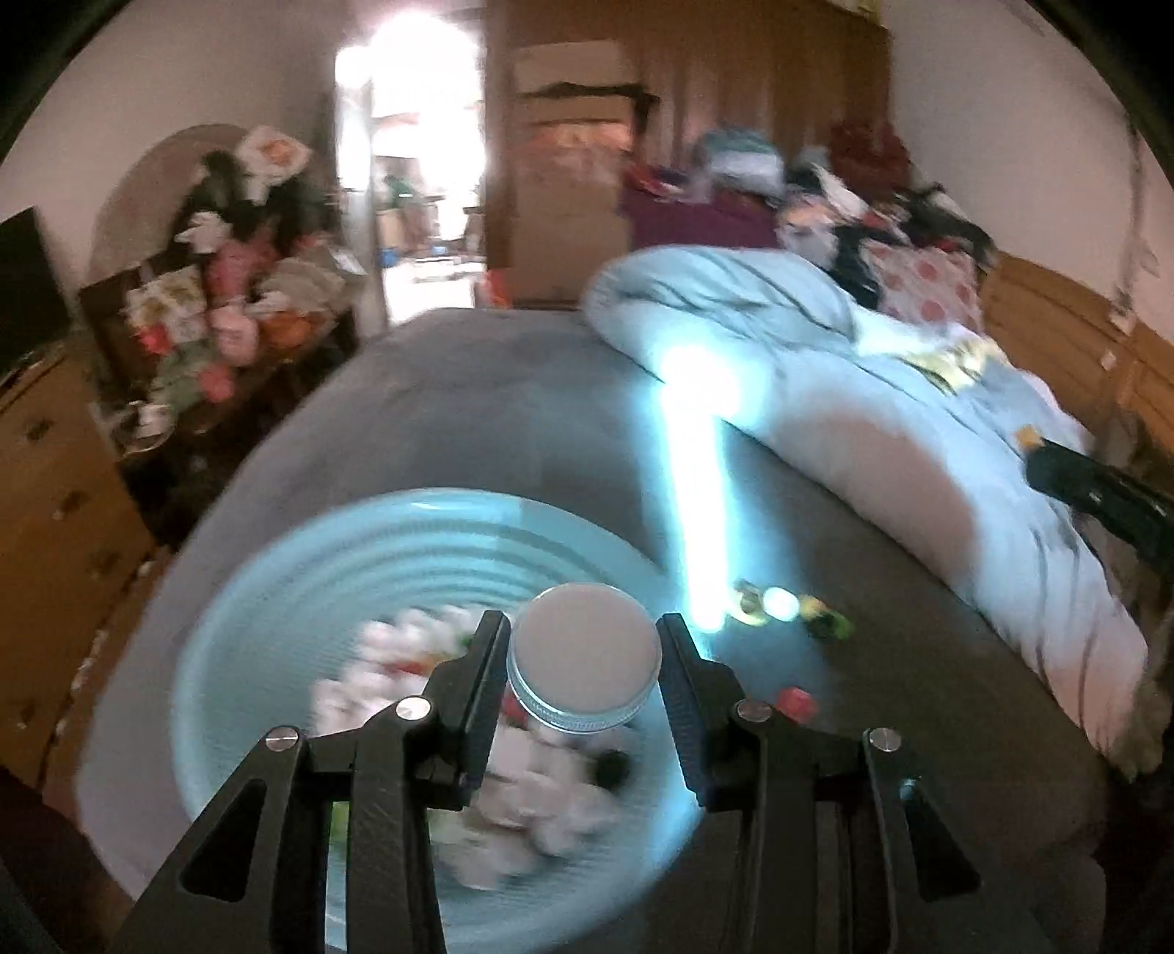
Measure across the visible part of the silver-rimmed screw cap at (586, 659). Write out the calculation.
Actual size ≈ 3.7 cm
Edges: (508, 646), (659, 672)
Size in pixels = √((659 - 508)² + (672 - 646)²) = 153 px
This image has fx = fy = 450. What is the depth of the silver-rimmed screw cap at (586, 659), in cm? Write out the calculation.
Depth = focal length · actual size / size in pixels = 450 · 3.7 / 153 = 10.9 cm
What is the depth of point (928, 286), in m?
0.997
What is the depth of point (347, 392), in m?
0.768
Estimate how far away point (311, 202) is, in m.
1.372
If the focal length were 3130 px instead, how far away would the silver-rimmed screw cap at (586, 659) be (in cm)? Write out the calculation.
Depth = focal length · actual size / size in pixels = 3130 · 3.7 / 153 = 75.7 cm
